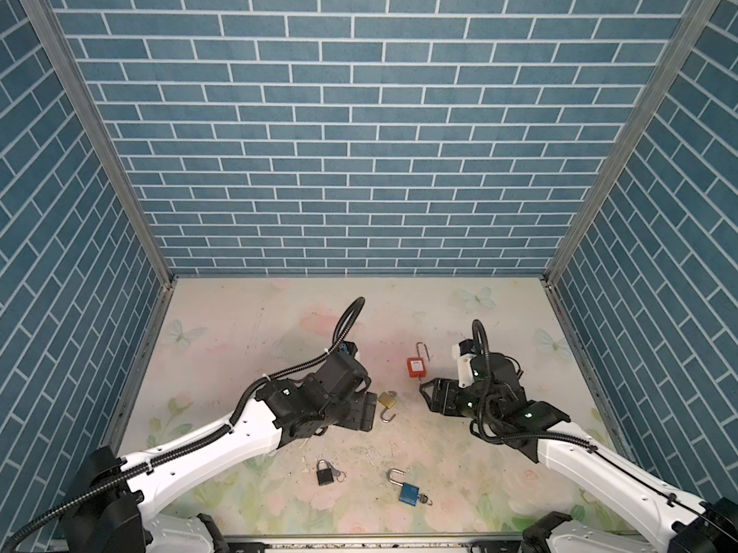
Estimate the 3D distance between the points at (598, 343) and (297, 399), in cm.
89.2
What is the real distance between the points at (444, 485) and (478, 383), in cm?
30.7
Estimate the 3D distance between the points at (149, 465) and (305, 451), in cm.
49.8
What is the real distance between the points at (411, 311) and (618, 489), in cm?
71.6
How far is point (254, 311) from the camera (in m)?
1.144
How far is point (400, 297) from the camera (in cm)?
119.8
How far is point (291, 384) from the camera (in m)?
0.581
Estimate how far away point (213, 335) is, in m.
1.095
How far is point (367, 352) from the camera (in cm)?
107.2
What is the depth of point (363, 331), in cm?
110.7
